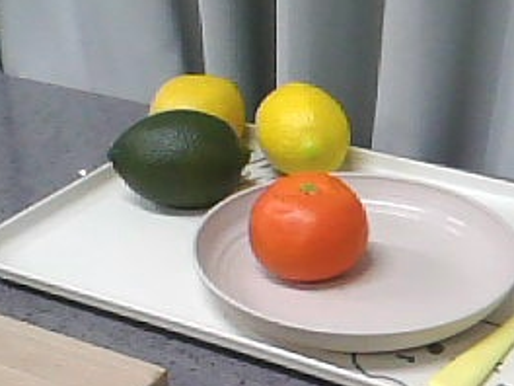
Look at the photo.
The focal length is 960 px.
What does the orange near (308, 219) measure across?
7.0 cm.
Roughly how far is the plate near (442, 262) from the tray near (92, 246) in the actual scene?
22.3 cm.
From where this photo was taken, how far away is the orange near (308, 219)?
54.9 cm.
